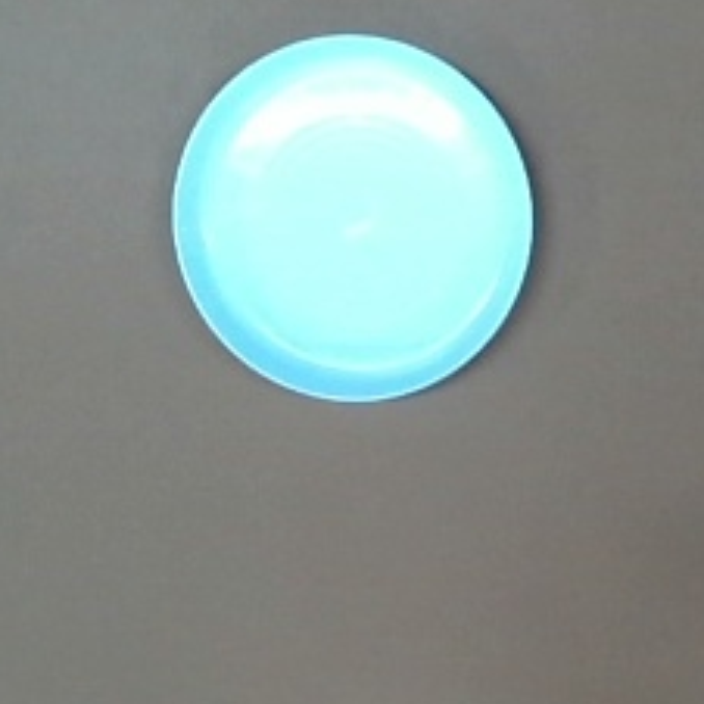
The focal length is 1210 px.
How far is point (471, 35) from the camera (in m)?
0.61
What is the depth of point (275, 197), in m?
0.62
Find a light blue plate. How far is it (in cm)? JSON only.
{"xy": [350, 188], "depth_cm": 62.1}
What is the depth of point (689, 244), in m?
0.62
